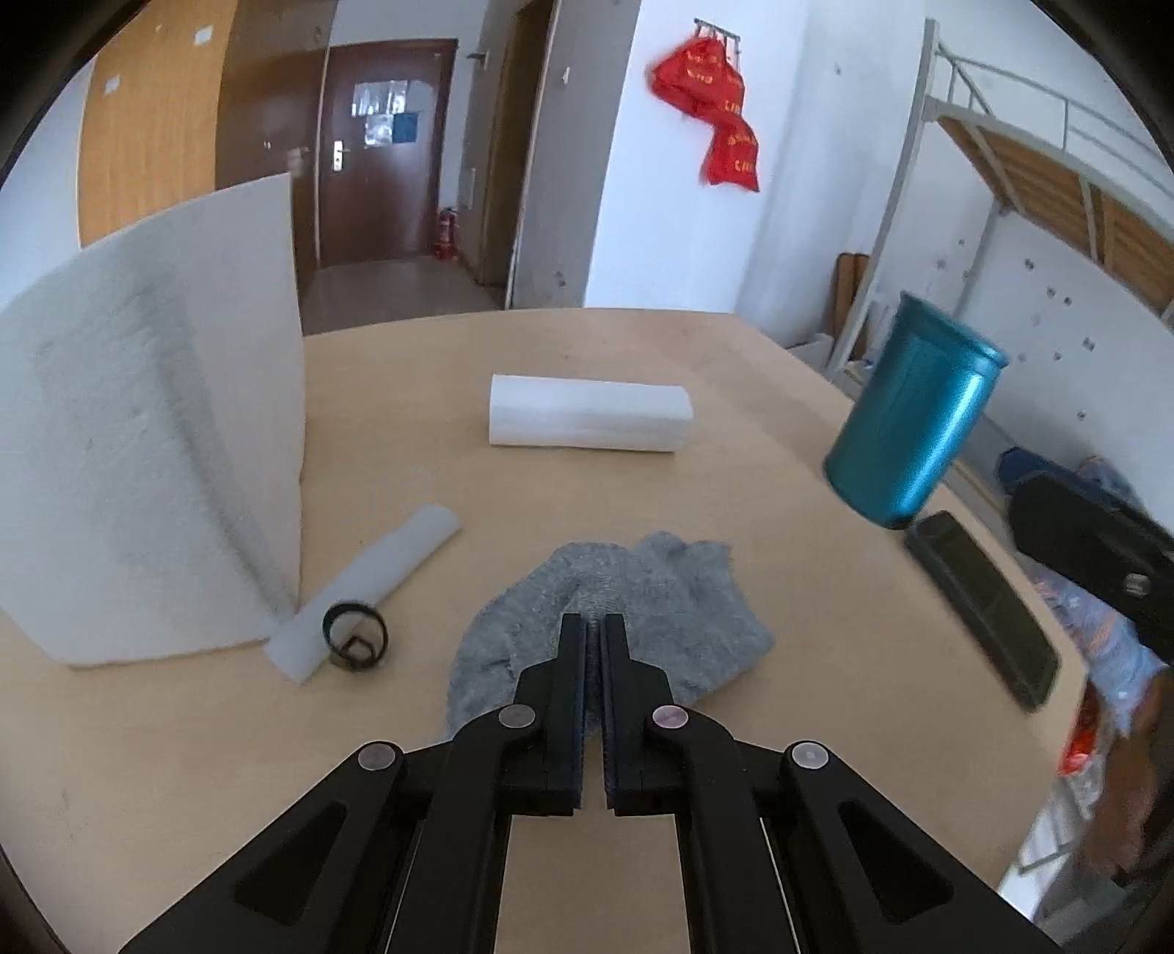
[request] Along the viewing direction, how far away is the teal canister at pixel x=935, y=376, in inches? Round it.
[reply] 8 inches
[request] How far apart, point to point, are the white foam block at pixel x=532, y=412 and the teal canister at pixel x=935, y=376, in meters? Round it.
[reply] 0.23 meters
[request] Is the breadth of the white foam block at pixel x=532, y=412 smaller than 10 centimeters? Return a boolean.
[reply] True
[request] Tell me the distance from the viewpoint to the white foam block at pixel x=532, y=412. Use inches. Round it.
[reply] 9 inches
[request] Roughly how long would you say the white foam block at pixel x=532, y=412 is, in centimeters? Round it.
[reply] 11 centimeters
